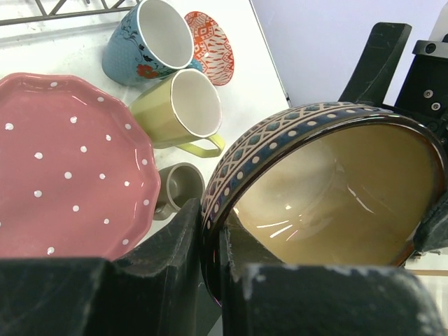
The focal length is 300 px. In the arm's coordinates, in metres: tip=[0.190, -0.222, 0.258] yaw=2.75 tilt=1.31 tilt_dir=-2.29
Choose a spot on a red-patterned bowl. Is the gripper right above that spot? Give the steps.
Red-patterned bowl: at (210, 45)
Where the gripper would land: (51, 226)
Error right in the picture ≈ 0.211 m
Error up in the picture ≈ 0.320 m
Picture right, in the arm's axes = (cos(yaw), sin(yaw)) = (cos(2.75), sin(2.75)) = (-0.924, 0.382)
Picture up, in the arm's axes = (-sin(yaw), cos(yaw)) = (-0.382, -0.924)
Move = error right * picture right + error up * picture up = 0.211 * (-0.924, 0.382) + 0.320 * (-0.382, -0.924) = (-0.317, -0.215) m
Goal = tip + move = (0.190, -0.222) + (-0.317, -0.215) = (-0.127, -0.437) m
Distance to move = sqrt((-0.317)^2 + (-0.215)^2) = 0.383 m
Lined up (within 0.02 m)? 0.383 >= 0.02, so no
